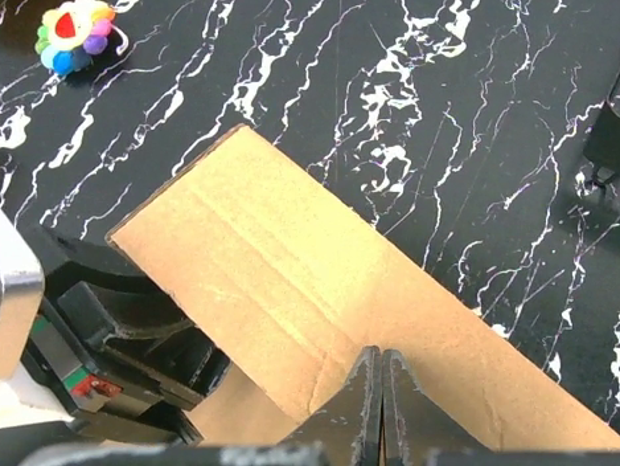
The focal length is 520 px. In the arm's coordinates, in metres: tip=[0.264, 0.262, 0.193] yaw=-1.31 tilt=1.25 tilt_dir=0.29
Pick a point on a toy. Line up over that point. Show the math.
Toy: at (74, 31)
Where the gripper would land: (409, 435)
Gap right in the image ≈ -0.263 m
Gap up in the image ≈ 0.314 m
Image right, in the arm's axes = (cos(yaw), sin(yaw)) = (cos(-1.31), sin(-1.31)) = (0.258, -0.966)
Image up, in the arm's axes = (-sin(yaw), cos(yaw)) = (0.966, 0.258)
Move = gap right × image right + gap up × image up = -0.263 × (0.258, -0.966) + 0.314 × (0.966, 0.258) = (0.235, 0.335) m
New position = tip + move = (0.264, 0.262) + (0.235, 0.335) = (0.499, 0.597) m
Length of the move = √(0.235² + 0.335²) = 0.409 m
Lined up before moving (within 0.02 m)? 0.409 ≥ 0.02, so no
